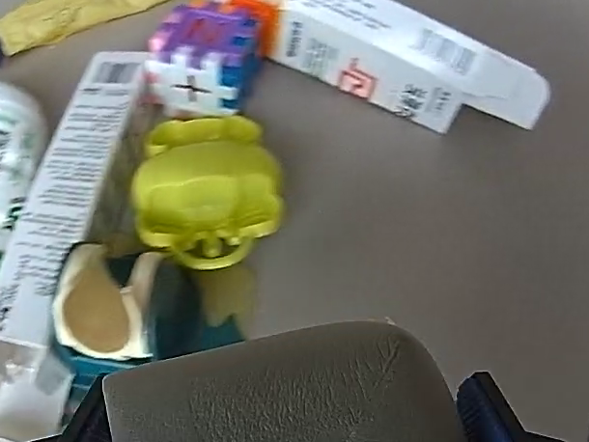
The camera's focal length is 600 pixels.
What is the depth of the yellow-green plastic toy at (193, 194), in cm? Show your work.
Physical size ≈ 5.3 cm
Edges: (132, 198), (280, 189)
Size in pixels = √((280 − 132)² + (198 − 189)²) = 148 px
Depth = focal length × physical size ÷ size in pixels = 600 × 5.3 ÷ 148 = 21.5 cm
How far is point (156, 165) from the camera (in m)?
0.211
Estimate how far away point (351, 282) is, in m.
0.226
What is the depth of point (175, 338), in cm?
18.9
